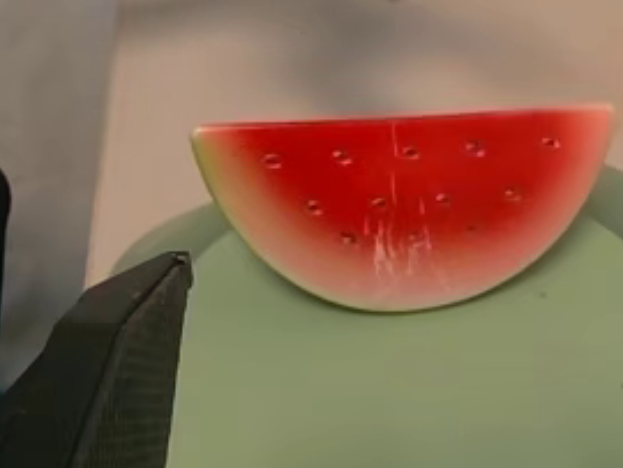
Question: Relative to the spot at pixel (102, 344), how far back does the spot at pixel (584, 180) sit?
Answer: Approximately 7.7 in

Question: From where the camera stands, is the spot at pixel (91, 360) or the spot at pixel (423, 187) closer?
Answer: The spot at pixel (91, 360)

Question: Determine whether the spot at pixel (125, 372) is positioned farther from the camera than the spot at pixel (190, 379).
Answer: No

